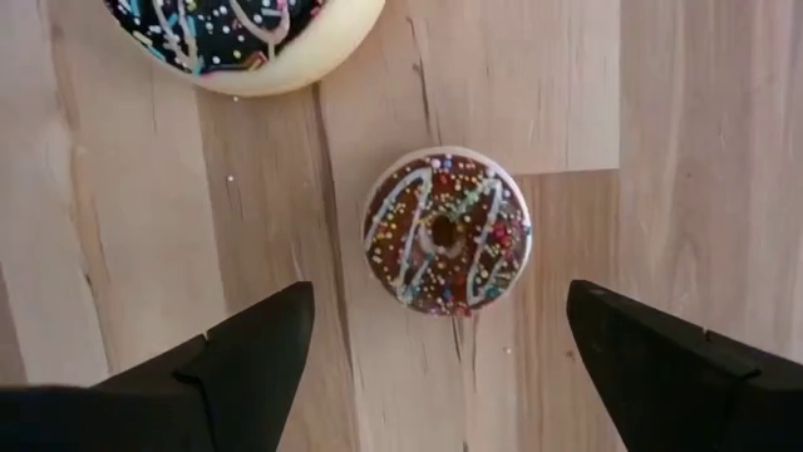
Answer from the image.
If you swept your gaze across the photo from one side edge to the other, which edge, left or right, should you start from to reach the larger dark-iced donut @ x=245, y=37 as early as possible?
left
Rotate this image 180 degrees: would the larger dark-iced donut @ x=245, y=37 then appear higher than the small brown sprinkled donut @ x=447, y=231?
no
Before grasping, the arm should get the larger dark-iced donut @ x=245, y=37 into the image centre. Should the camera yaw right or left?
left
